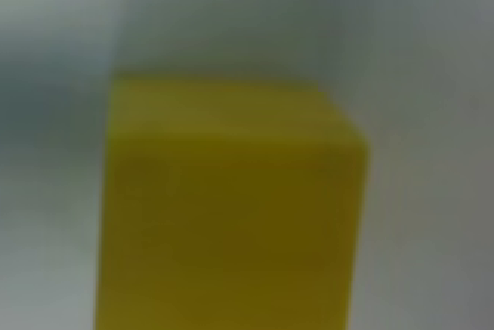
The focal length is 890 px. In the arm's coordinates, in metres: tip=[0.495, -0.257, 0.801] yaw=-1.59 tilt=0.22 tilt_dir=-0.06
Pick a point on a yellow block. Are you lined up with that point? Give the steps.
Yellow block: pixel (235, 179)
Where the gripper would land: (157, 276)
Offset right in the image: about 0.011 m
Offset up in the image: about 0.014 m
Image right, in the arm's axes = (cos(yaw), sin(yaw)) = (cos(-1.59), sin(-1.59)) = (-0.019, -1.000)
Image up, in the arm's axes = (-sin(yaw), cos(yaw)) = (1.000, -0.019)
Move = offset right * image right + offset up * image up = 0.011 * (-0.019, -1.000) + 0.014 * (1.000, -0.019) = (0.014, -0.011) m
Goal = tip + move = (0.495, -0.257) + (0.014, -0.011) = (0.509, -0.268) m
Distance to move = sqrt(0.014^2 + (-0.011)^2) = 0.018 m
Lined up (within 0.02 m)? 0.018 < 0.02, so yes
